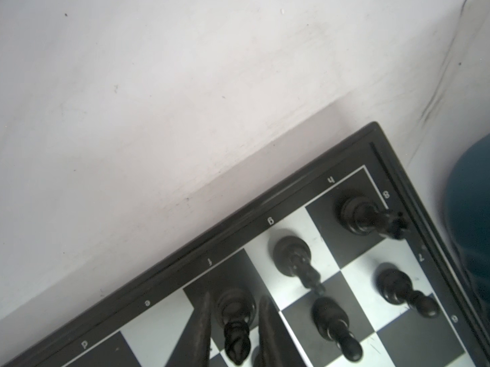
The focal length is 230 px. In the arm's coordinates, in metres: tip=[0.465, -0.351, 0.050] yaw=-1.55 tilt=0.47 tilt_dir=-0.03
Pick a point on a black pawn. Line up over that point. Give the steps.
Black pawn: pixel (394, 282)
Going straight down, the gripper lands at: (233, 312)
Error right in the image: about 0.077 m
Error up in the image: about 0.005 m
Image right, in the arm's axes = (cos(yaw), sin(yaw)) = (cos(-1.55), sin(-1.55)) = (0.021, -1.000)
Image up, in the arm's axes = (-sin(yaw), cos(yaw)) = (1.000, 0.021)
Move = error right * image right + error up * image up = 0.077 * (0.021, -1.000) + 0.005 * (1.000, 0.021) = (0.007, -0.077) m
Goal = tip + move = (0.465, -0.351) + (0.007, -0.077) = (0.472, -0.428) m
Length of the move = sqrt(0.007^2 + (-0.077)^2) = 0.077 m
Already lined up (within 0.02 m)? 0.077 >= 0.02, so no
